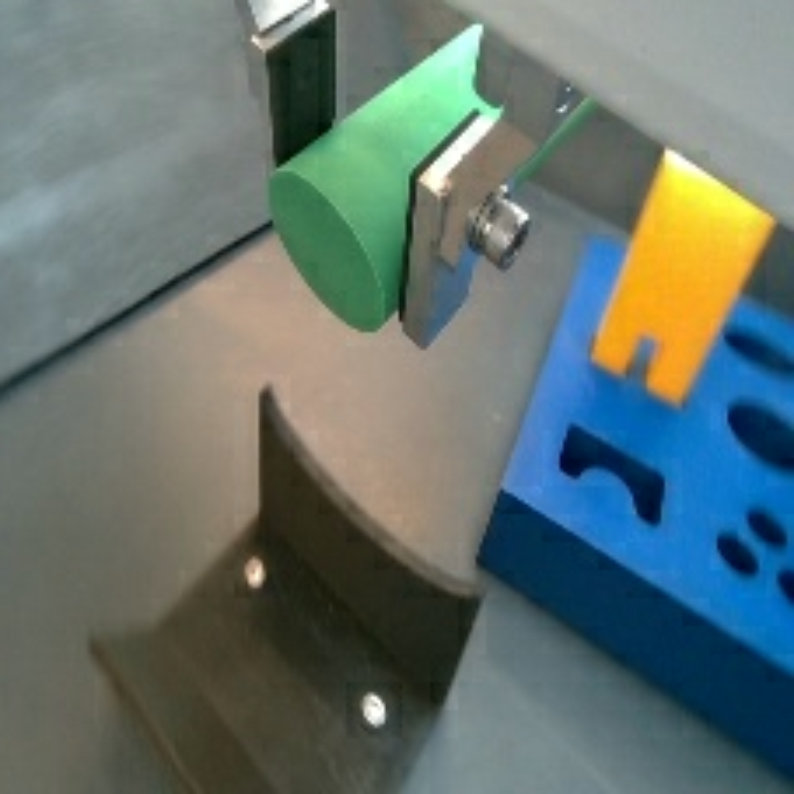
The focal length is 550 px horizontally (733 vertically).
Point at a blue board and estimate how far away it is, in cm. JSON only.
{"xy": [662, 533], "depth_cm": 26.4}
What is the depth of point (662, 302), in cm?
30.2
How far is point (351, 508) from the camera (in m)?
0.25
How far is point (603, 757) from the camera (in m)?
0.25
